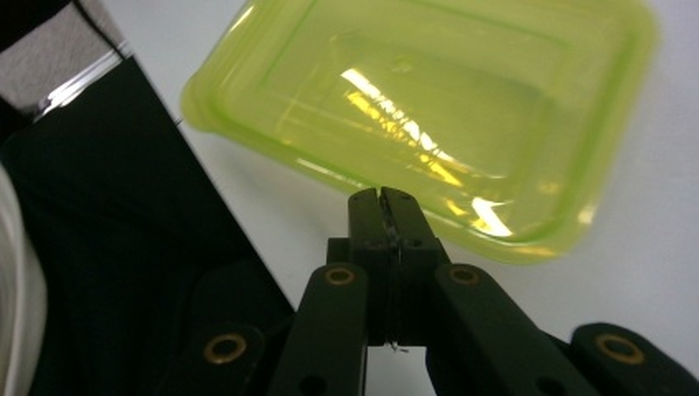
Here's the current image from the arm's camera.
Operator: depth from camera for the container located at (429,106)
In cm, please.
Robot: about 18.0 cm
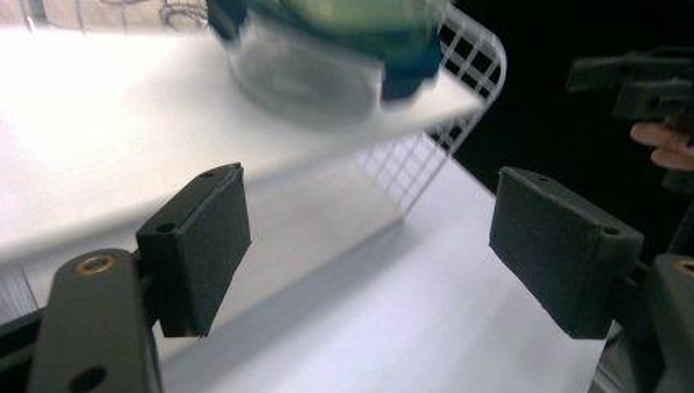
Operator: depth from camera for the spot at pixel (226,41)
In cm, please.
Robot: about 18.9 cm
